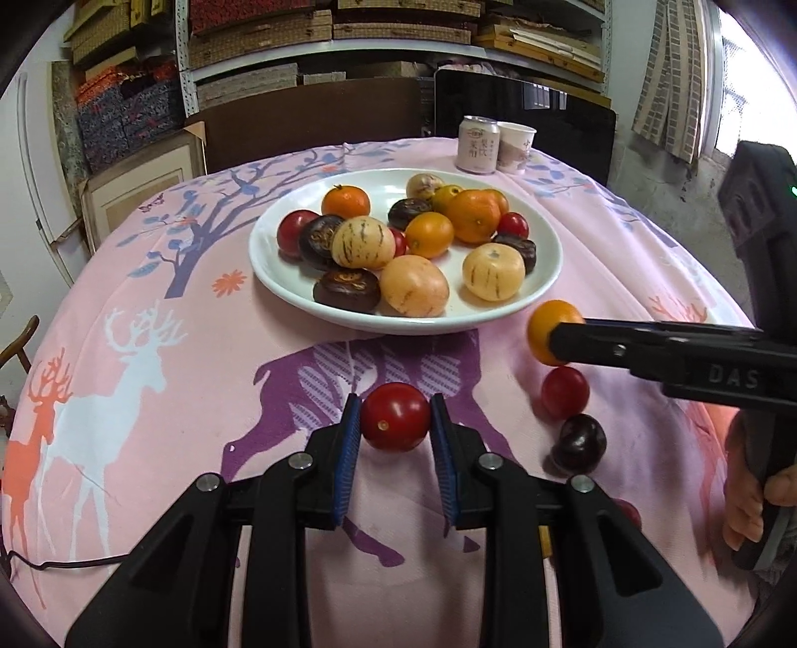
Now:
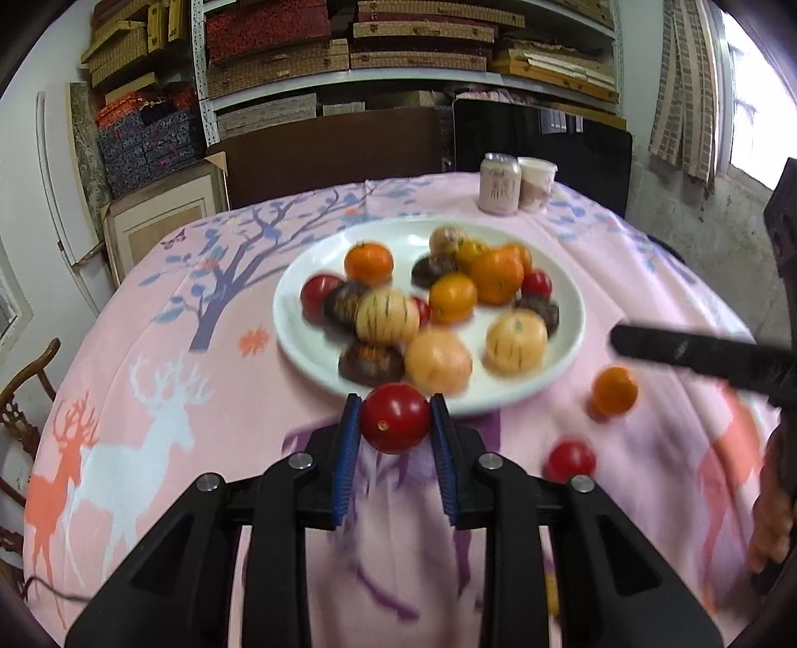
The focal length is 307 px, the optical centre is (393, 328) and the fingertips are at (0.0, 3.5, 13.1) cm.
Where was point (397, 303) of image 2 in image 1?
[373, 227]
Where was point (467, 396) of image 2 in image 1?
[444, 318]
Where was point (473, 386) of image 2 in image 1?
[451, 312]
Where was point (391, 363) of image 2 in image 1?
[367, 286]
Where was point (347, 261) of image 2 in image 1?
[324, 202]
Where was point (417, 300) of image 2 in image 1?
[393, 232]
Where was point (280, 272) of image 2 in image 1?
[257, 219]
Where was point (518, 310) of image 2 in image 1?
[494, 244]
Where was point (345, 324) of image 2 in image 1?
[321, 255]
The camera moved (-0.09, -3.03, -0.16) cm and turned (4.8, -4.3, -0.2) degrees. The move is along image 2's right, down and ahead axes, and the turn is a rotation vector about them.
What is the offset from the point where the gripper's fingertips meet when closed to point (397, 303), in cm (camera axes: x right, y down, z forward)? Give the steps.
Match in image 1: (373, 227)
Lens distortion: too large to triangulate
Depth by eye ~ 18.5 cm
Right of the camera = (x - centre x) * depth / focal length = (397 - 393) * 18.5 / 307 = 0.2 cm
Down from the camera = (y - centre y) * depth / focal length = (303 - 328) * 18.5 / 307 = -1.5 cm
Offset = (right, down, depth) - fingertips = (0.2, -1.5, 18.5) - (0.0, 3.5, 13.1) = (0.2, -5.0, 5.4) cm
Is that point where the fingertips would close? no
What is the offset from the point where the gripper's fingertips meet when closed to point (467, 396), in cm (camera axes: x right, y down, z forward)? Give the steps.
Match in image 1: (444, 318)
Lens distortion: small
With the camera's turn undone = (444, 318) rotated by (-4.8, 4.3, 0.2) degrees = (468, 344)
Disparity in y = 344 - 396 = -52 px
Pixels from centre = 344 - 328 = 16 px
Depth = (focal length * move down - pixels from centre * move ahead) / disparity = (307 * (-3.03) - 16 * (-0.16)) / (-52) = (-930.21 - (-2.56)) / (-52) = -927.65 / (-52) = 17.8 cm
Right of the camera ~ 4.4 cm
Down from the camera ~ 4.1 cm
Offset = (right, down, depth) - fingertips = (4.4, 4.1, 17.8) - (0.0, 3.5, 13.1) = (4.4, 0.6, 4.7) cm
Is that point where the fingertips would close? no
